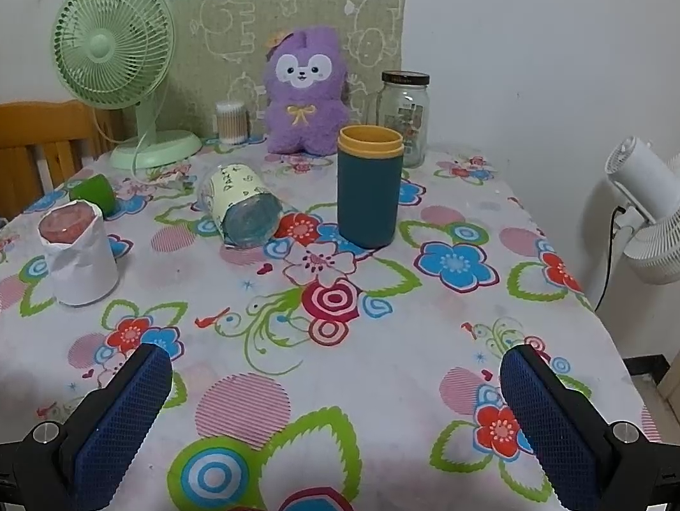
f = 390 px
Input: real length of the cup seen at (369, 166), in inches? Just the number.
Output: 4.8
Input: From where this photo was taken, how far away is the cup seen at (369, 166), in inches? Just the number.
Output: 13.3
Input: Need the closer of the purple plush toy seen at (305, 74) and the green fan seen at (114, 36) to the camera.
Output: green fan
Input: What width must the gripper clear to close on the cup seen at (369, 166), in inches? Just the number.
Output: 2.3
